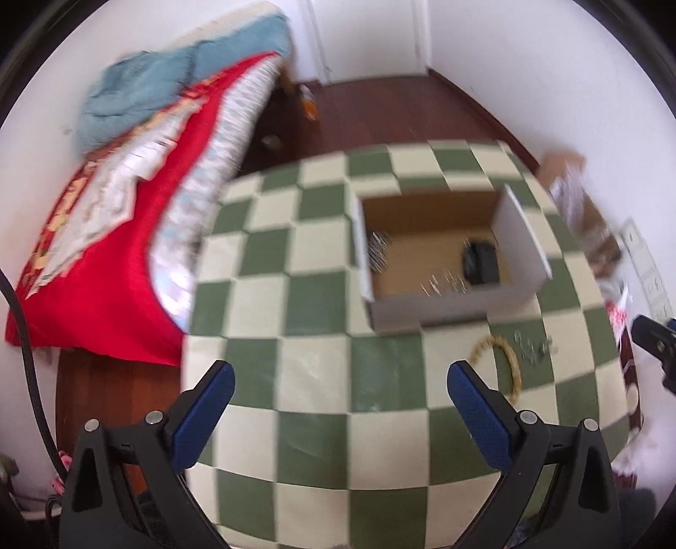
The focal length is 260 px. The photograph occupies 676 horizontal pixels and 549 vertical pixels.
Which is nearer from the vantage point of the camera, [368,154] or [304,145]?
[368,154]

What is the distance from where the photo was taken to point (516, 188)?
0.314 m

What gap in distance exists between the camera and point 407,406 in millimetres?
218

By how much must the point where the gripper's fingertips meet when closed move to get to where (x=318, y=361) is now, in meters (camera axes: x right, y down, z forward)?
(-0.021, 0.040, 0.122)

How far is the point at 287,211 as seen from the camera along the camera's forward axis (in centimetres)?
35.8

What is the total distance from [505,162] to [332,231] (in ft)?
1.079

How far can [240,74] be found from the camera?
0.823 m

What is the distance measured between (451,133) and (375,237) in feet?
3.951

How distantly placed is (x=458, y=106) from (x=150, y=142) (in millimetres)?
1681

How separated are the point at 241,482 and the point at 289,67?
7.759ft

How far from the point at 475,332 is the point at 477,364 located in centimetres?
3.3

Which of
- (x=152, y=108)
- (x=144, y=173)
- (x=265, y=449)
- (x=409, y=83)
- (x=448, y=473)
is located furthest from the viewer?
(x=409, y=83)

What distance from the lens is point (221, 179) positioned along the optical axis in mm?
481

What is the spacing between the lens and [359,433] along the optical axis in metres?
0.213

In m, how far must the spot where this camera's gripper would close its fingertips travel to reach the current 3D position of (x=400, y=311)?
0.105

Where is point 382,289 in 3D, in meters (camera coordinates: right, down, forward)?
(0.046, 0.003, 0.276)

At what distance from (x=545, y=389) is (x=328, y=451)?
23.0 centimetres

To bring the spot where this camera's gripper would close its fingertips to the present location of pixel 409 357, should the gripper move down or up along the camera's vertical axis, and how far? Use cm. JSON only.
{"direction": "down", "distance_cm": 3.4}

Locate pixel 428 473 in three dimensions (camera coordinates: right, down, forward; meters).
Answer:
(0.081, 0.172, 0.183)

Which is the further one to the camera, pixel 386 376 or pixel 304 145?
pixel 304 145

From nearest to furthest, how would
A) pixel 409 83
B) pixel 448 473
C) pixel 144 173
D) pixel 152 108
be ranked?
pixel 448 473 < pixel 144 173 < pixel 152 108 < pixel 409 83

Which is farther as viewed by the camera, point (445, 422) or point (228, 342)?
point (228, 342)

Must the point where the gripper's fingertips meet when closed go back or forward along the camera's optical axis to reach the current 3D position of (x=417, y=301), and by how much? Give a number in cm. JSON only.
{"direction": "forward", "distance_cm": 7.1}

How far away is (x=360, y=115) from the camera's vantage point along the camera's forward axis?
1.281 meters

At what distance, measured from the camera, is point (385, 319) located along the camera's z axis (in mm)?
235

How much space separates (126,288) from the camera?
1.050ft

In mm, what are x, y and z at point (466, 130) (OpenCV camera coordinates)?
(686, -845, 1093)
